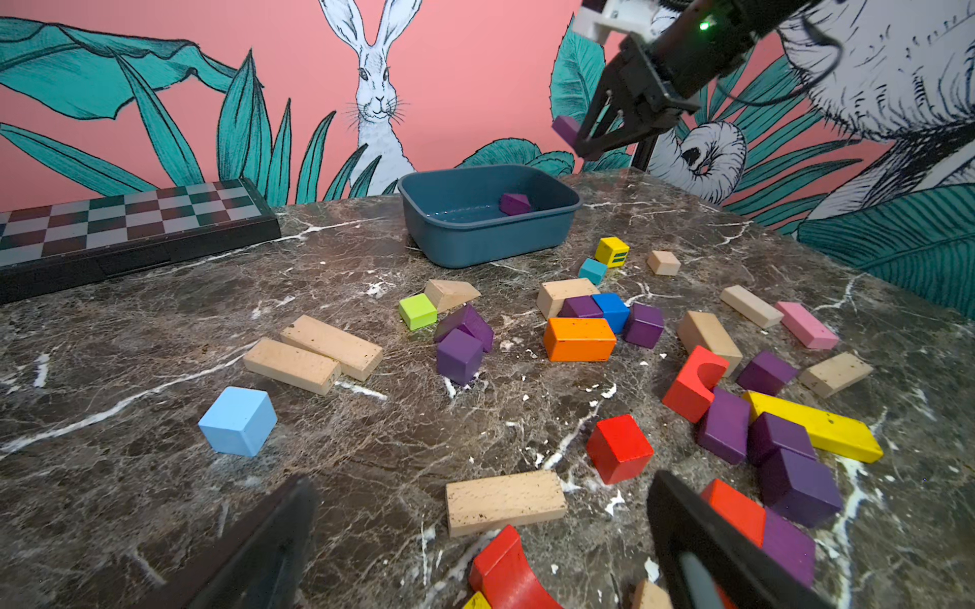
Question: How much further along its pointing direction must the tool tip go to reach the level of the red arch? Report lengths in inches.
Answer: 6 inches

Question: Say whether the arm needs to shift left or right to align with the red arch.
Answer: right

